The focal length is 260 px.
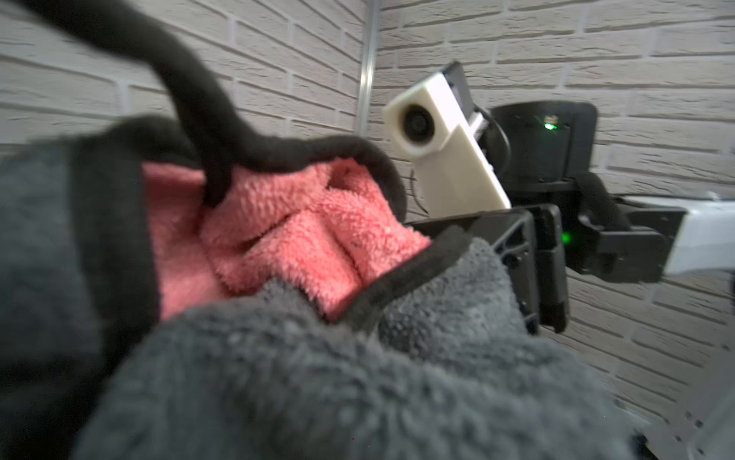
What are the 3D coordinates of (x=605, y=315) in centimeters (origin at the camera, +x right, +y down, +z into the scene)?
(52.2, 15.9, 54.8)

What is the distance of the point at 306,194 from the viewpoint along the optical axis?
70 millimetres

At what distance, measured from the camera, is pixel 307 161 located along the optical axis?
69mm

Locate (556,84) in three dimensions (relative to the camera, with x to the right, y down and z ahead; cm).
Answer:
(40.6, -29.6, 53.6)

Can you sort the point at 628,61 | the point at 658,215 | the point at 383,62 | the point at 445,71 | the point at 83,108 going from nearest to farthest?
the point at 445,71, the point at 658,215, the point at 83,108, the point at 628,61, the point at 383,62

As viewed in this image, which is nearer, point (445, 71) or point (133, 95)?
point (445, 71)

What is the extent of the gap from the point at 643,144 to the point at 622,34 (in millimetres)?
193

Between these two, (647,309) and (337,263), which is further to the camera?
(647,309)

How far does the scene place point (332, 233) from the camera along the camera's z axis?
0.232 ft

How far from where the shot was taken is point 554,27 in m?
0.527

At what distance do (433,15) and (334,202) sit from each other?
31.81 inches

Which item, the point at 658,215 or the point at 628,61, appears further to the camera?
the point at 628,61

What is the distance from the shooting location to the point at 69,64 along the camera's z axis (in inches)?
14.02

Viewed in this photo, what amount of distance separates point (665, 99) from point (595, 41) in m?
0.158

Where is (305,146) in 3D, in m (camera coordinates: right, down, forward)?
(-0.015, -0.022, 0.069)

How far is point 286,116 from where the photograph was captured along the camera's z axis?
62.0cm

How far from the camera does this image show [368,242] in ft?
0.222

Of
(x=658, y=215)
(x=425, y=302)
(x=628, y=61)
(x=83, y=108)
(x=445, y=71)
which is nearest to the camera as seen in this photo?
(x=425, y=302)

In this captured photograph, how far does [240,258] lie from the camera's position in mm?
68

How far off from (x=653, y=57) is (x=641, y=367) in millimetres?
555

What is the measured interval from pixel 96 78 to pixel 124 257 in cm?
52.1

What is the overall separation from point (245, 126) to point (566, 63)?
0.710 meters

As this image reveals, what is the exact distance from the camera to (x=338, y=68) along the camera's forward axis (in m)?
0.703
